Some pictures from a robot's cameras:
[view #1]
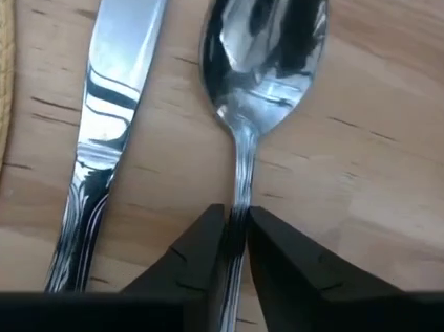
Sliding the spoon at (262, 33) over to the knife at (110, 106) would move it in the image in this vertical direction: down.
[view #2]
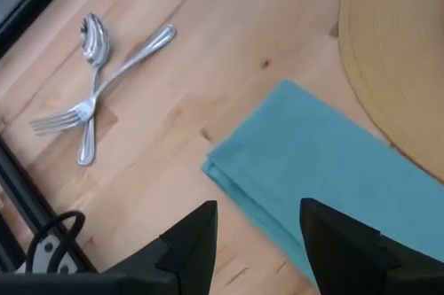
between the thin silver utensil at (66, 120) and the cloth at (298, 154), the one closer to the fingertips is the cloth.
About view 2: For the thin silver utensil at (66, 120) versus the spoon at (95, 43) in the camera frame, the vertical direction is down.
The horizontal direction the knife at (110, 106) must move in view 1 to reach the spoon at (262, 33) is right.
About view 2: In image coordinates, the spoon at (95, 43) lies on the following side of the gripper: left.
